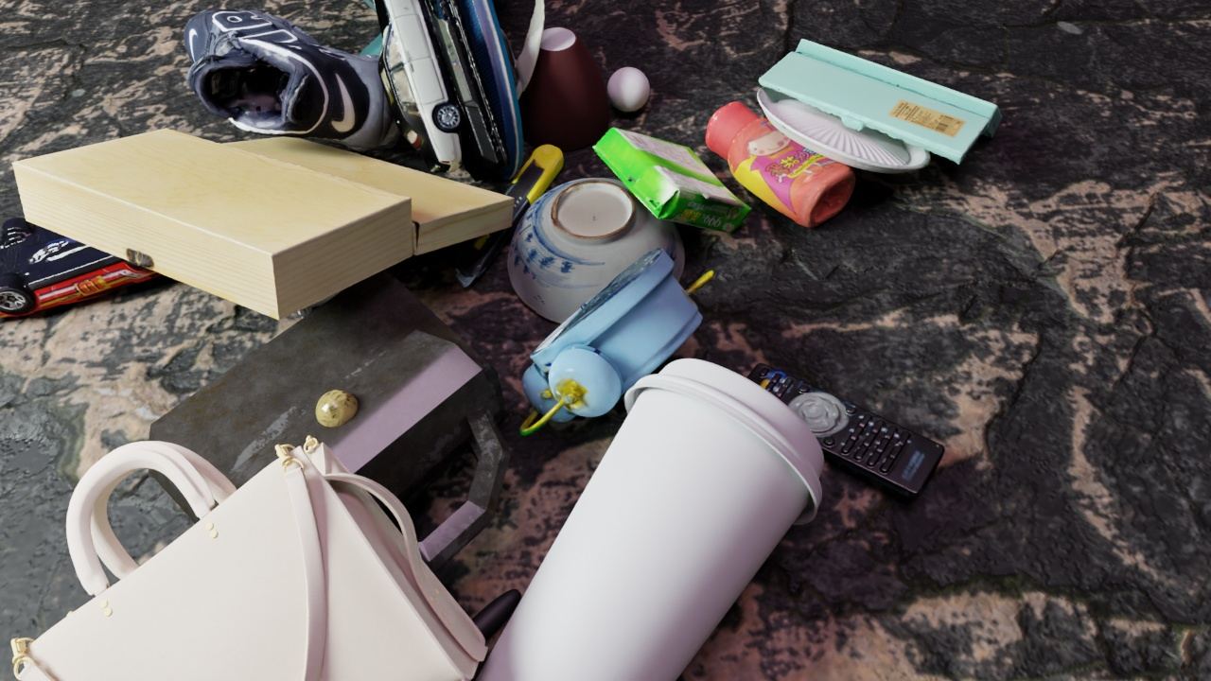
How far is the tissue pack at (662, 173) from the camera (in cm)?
70.4
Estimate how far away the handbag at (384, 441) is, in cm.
54.9
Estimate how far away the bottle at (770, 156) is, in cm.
73.8
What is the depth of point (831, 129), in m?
0.737
